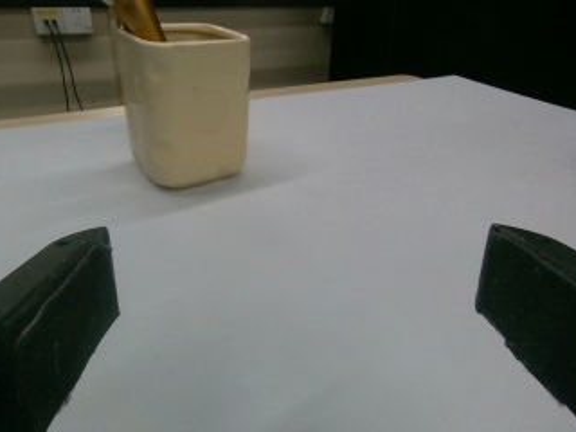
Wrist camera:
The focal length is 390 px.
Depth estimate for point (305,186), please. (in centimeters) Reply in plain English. Maybe 32.6 cm.
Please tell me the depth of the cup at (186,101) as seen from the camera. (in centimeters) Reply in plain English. Maybe 26.3 cm.
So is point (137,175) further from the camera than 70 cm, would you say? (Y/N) N
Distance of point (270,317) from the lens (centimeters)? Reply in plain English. 20.4 cm, roughly.
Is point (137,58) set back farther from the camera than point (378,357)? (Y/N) Y
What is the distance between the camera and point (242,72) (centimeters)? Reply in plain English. 28.0 cm from the camera.
